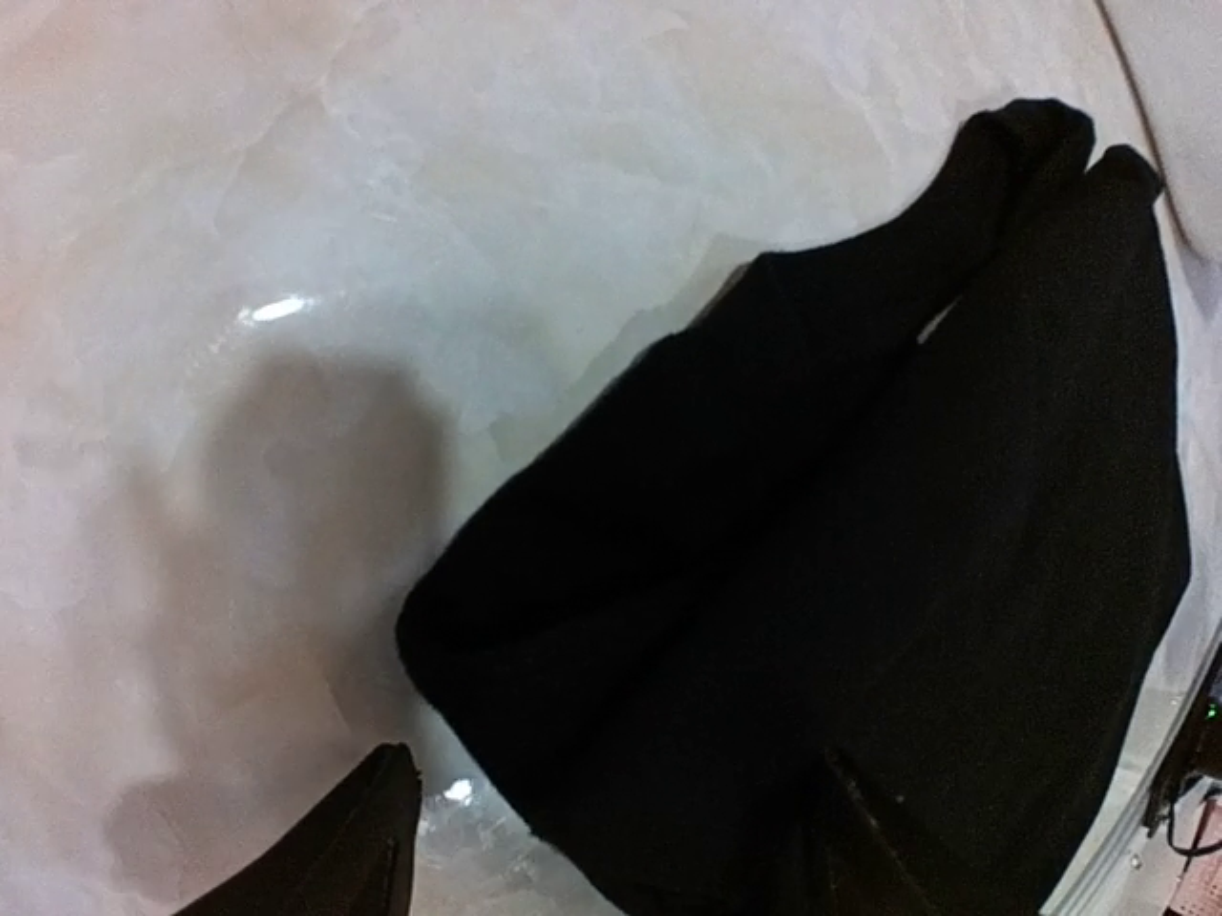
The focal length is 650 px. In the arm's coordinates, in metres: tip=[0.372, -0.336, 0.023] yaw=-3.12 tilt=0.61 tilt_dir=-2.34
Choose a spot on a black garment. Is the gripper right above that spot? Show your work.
Black garment: pixel (825, 533)
Where the gripper would land: (600, 777)
Error right in the picture ≈ 0.046 m
Error up in the picture ≈ 0.037 m
Picture right, in the arm's axes = (cos(yaw), sin(yaw)) = (cos(-3.12), sin(-3.12)) = (-1.000, -0.022)
Picture up, in the arm's axes = (-sin(yaw), cos(yaw)) = (0.022, -1.000)
Move = error right · picture right + error up · picture up = 0.046 · (-1.000, -0.022) + 0.037 · (0.022, -1.000) = (-0.045, -0.038) m
Target = tip + move = (0.372, -0.336) + (-0.045, -0.038) = (0.327, -0.374) m
Distance to move = √((-0.045)² + (-0.038)²) = 0.059 m
Lined up (within 0.02 m)? 0.059 ≥ 0.02, so no
